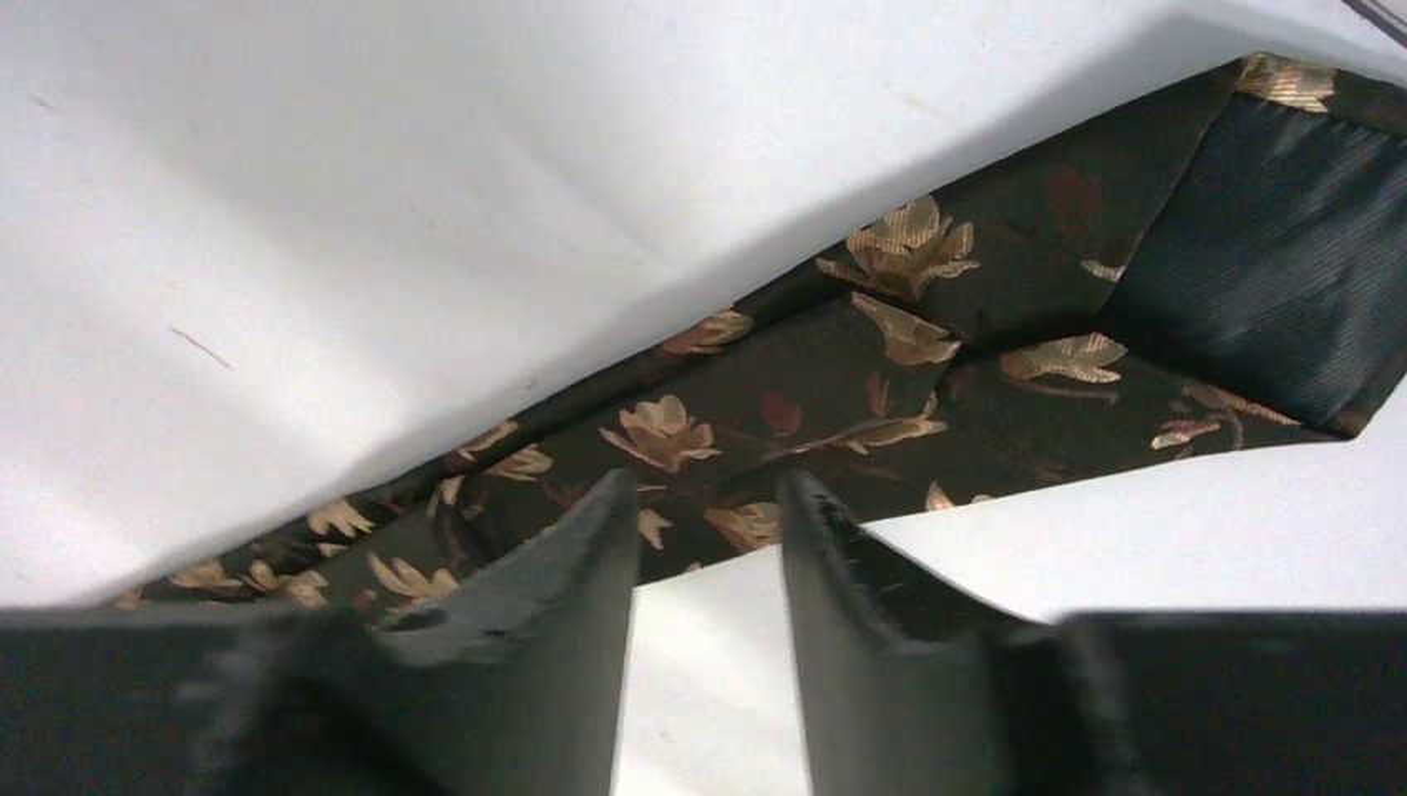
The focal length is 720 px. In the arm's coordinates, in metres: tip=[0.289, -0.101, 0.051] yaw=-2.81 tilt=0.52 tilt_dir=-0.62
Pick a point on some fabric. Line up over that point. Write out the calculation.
Fabric: pixel (1105, 314)
Going straight down, the gripper lands at: (747, 417)
Offset right in the image ≈ 0.074 m
Offset up in the image ≈ 0.033 m
Image right, in the arm's axes = (cos(yaw), sin(yaw)) = (cos(-2.81), sin(-2.81)) = (-0.946, -0.326)
Image up, in the arm's axes = (-sin(yaw), cos(yaw)) = (0.326, -0.946)
Move = offset right × image right + offset up × image up = 0.074 × (-0.946, -0.326) + 0.033 × (0.326, -0.946) = (-0.059, -0.055) m
New position = tip + move = (0.289, -0.101) + (-0.059, -0.055) = (0.230, -0.156) m
Distance to move = √((-0.059)² + (-0.055)²) = 0.081 m
Lined up before moving (within 0.02 m)? 0.081 ≥ 0.02, so no
